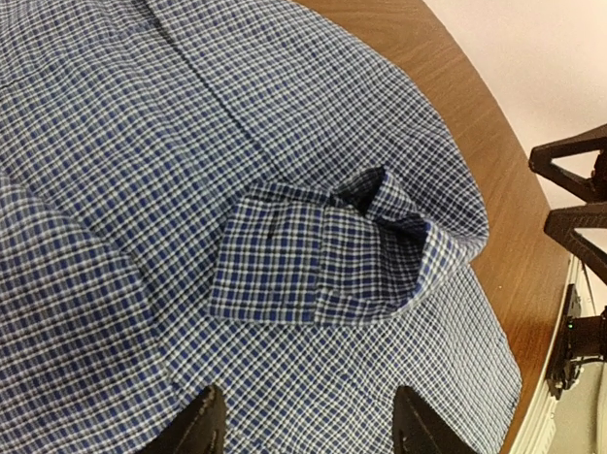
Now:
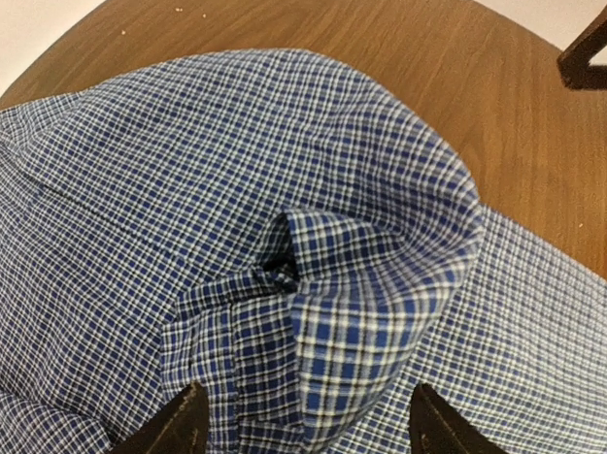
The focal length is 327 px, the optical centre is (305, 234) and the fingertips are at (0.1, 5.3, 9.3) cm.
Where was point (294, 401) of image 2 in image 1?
[368, 284]
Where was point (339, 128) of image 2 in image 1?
[413, 138]
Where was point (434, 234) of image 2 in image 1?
[454, 228]
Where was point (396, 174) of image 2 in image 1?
[442, 185]
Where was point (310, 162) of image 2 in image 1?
[381, 147]
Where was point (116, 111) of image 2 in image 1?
[257, 14]
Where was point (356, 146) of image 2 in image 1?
[419, 156]
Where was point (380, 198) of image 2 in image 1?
[420, 193]
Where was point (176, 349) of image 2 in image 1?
[250, 221]
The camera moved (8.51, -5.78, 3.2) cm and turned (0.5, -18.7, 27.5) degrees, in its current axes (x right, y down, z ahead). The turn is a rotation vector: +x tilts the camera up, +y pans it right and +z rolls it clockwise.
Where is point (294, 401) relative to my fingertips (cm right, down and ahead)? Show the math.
Same point in image 1: (368, 284)
Lens distortion: noticeable, but triangulation still works here
Without the rotation = (368, 284) rotated by (-0.5, 18.7, -27.5) degrees = (507, 227)
Parallax in x = 507 - 294 = 213 px
Pixels from centre = 507 - 305 = 202 px
Depth = (focal length * move right - pixels from centre * move ahead) / parallax = (327 * 8.51 - 202 * 3.2) / 213 = (2782.77 - 646.4) / 213 = 2136.37 / 213 = 10.0 cm
Right of the camera: about -0.4 cm
Down from the camera: about 5.6 cm
Offset = (right, down, depth) - fingertips = (-0.4, 5.6, 10.0) - (0.1, 5.3, 9.3) = (-0.5, 0.3, 0.7) cm
Is that point where the fingertips would close? yes
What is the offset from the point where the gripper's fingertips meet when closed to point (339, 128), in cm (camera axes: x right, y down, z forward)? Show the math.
Same point in image 1: (413, 138)
Lens distortion: small
Without the rotation = (413, 138) rotated by (-0.5, 18.7, -27.5) degrees = (475, 54)
Parallax in x = 475 - 339 = 136 px
Pixels from centre = 475 - 305 = 170 px
Depth = (focal length * move right - pixels from centre * move ahead) / parallax = (327 * 8.51 - 170 * 3.2) / 136 = (2782.77 - 544) / 136 = 2238.77 / 136 = 16.5 cm
Right of the camera: about 1.8 cm
Down from the camera: about -5.5 cm
Offset = (right, down, depth) - fingertips = (1.8, -5.5, 16.5) - (0.1, 5.3, 9.3) = (1.7, -10.8, 7.2) cm
Is that point where the fingertips would close? no
